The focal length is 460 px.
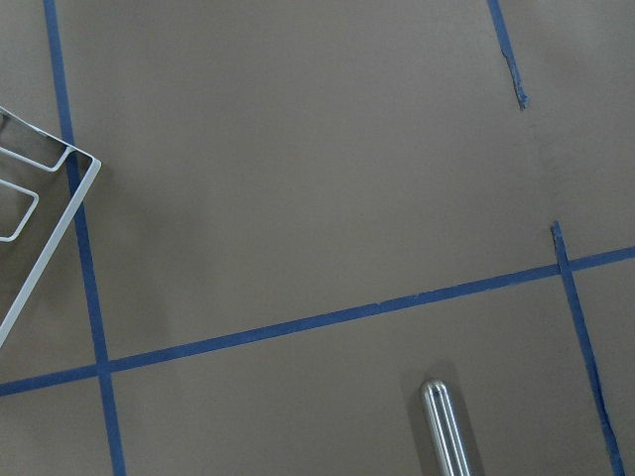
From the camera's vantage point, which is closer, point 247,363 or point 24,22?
point 247,363

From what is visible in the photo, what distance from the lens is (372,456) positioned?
0.38 meters

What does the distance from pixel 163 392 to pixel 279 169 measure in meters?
0.21

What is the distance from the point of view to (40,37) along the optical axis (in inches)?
16.23

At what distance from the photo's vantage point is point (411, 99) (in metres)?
0.41

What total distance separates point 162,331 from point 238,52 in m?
0.26

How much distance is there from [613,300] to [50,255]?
0.48m

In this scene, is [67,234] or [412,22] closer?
[67,234]

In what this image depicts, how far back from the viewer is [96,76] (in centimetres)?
41.0

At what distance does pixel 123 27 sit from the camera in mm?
416

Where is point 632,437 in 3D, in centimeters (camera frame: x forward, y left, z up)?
(38.5, -26.4, -16.6)

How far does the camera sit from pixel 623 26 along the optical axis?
42.8cm

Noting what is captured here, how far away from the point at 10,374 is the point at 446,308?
0.37m

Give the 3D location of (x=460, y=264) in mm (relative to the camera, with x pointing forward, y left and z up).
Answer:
(398, -123, -20)

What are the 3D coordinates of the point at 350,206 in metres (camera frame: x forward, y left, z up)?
(0.402, -0.028, 0.030)

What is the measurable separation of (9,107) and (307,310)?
316 mm

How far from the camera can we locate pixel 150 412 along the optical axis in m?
0.38

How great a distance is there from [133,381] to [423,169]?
0.999 ft

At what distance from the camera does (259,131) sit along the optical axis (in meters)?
0.41

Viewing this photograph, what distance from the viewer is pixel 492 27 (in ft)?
1.39

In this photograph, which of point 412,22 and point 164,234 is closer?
point 164,234
